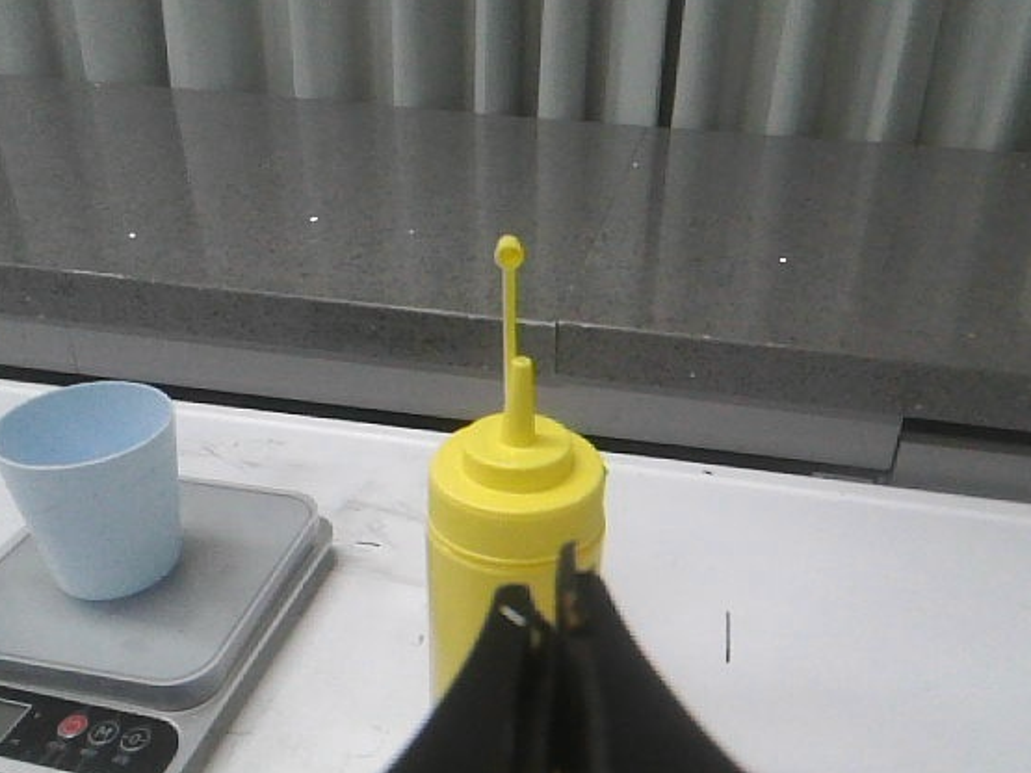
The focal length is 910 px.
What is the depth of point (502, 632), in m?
0.097
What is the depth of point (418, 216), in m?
0.769
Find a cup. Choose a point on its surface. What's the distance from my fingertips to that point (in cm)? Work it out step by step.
Where the fingertips would meet: at (558, 651), depth ≈ 11.7 cm
Cup: at (88, 515), depth ≈ 39.5 cm
Ahead = object depth - fingertip depth = 39.5 - 11.7 = 27.8 cm
Right of the fingertips ≈ -19.4 cm
Down from the fingertips ≈ 1.7 cm
Straight-line distance = √(ahead² + right² + down²) = √(27.8² + (-19.4)² + 1.7²) = 33.9 cm
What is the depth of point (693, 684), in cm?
44.5
